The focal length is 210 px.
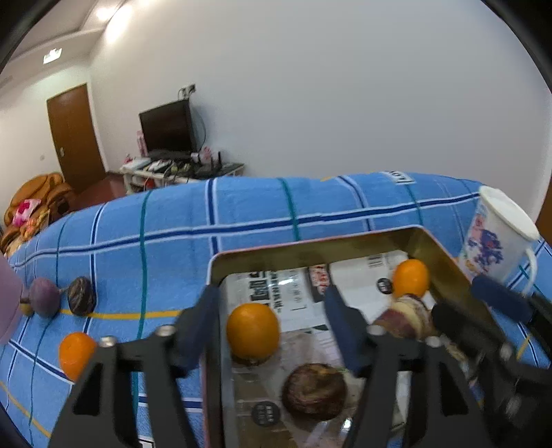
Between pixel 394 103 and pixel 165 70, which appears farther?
pixel 165 70

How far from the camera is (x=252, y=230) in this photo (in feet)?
0.655

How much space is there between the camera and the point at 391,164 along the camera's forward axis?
945mm

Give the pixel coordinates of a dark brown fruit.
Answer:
(82, 300)

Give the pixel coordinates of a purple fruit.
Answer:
[44,302]

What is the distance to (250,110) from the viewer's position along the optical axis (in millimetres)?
1191

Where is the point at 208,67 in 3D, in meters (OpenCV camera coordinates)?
(-0.440, -1.213, 1.112)

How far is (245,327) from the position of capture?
122 millimetres

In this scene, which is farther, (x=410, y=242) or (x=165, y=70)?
(x=165, y=70)

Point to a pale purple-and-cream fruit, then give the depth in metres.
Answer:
(407, 317), 0.111 metres

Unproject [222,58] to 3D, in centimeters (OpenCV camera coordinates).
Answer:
(-31.6, -120.4, 102.5)

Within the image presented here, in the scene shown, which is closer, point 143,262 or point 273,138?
point 143,262

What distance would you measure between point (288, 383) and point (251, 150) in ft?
4.719

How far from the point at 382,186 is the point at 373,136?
3.052ft

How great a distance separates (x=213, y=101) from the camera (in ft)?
4.171

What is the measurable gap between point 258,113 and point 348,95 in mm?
580

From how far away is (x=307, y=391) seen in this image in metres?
0.094

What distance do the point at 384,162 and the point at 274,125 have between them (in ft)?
2.243

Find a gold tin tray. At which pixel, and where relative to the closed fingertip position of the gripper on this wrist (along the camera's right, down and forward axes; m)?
(445, 255), offset (0.157, -0.017, 0.008)

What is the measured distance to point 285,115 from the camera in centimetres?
110.5

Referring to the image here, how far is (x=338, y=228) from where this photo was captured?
200 mm

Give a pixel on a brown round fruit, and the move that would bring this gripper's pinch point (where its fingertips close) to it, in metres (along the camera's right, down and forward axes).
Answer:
[315,391], offset (0.026, 0.053, -0.037)

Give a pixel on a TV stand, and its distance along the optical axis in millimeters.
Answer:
[135, 173], 1652 millimeters
